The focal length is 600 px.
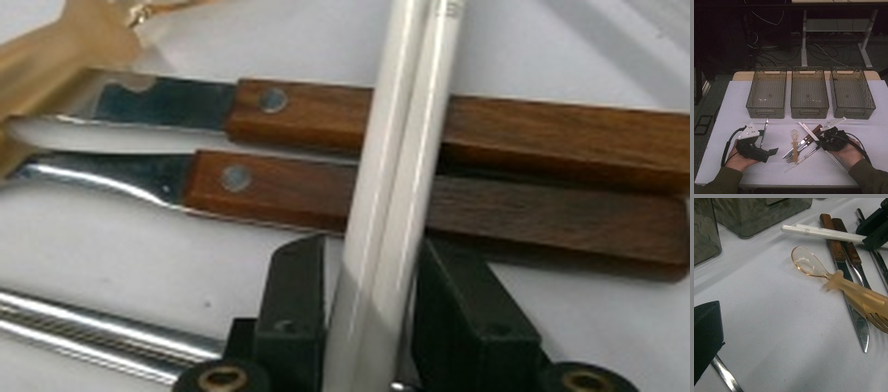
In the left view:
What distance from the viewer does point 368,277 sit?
0.086 m

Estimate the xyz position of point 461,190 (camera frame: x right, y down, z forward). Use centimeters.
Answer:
(2.2, -0.1, 11.6)

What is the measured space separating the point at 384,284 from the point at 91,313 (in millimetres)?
64

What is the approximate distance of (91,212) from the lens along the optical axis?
0.125m

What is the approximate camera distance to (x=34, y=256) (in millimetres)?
121

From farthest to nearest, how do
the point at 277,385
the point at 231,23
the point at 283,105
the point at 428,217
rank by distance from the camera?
the point at 231,23 → the point at 283,105 → the point at 428,217 → the point at 277,385

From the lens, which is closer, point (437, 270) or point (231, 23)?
point (437, 270)

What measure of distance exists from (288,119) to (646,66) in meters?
0.082

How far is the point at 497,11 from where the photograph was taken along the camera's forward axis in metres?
0.147

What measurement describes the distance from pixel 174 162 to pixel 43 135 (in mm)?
32

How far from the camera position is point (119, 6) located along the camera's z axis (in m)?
0.135

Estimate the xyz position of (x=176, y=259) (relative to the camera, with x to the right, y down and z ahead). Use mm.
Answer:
(-35, 13, 121)

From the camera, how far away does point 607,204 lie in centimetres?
11.4

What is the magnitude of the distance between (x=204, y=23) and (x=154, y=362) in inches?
3.21

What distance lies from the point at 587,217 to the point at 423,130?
39 mm

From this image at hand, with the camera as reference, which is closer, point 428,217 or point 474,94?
point 428,217

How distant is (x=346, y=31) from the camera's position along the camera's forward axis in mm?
145

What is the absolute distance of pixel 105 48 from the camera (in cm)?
13.2

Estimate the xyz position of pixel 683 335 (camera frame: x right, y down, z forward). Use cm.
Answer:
(6.4, 2.7, 11.4)

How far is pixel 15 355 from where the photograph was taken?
11.2 cm

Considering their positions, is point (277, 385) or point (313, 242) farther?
point (313, 242)

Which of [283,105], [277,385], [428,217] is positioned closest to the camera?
[277,385]
